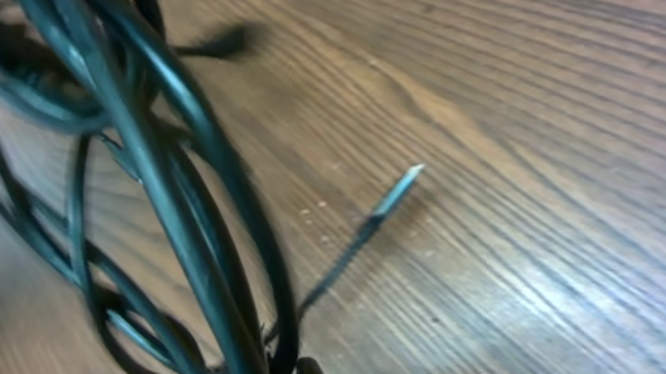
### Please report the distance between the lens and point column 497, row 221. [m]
The depth of point column 497, row 221 is 0.238 m.

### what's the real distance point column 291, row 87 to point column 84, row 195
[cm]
The estimated distance from point column 84, row 195 to point column 291, row 87 is 16.8 cm.

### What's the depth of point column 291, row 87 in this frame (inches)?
Point column 291, row 87 is at a depth of 12.1 in.

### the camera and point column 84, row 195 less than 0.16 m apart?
no

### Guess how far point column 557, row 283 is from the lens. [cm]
The depth of point column 557, row 283 is 22.1 cm.

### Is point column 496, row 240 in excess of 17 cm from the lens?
yes

